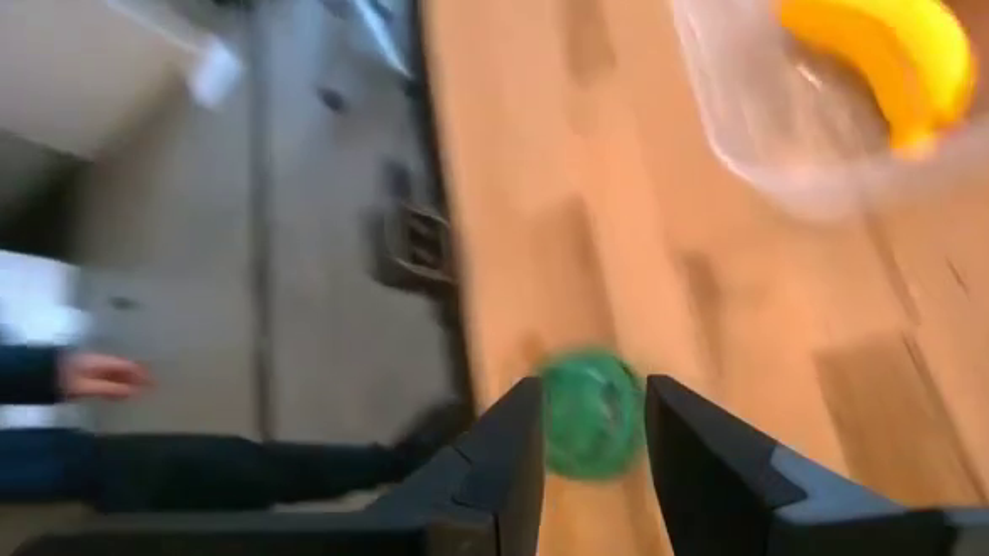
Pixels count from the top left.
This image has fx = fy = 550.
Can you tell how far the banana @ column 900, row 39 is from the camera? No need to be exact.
~22 cm

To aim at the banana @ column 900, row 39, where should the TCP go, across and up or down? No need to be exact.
Right by 13 cm; up by 8 cm

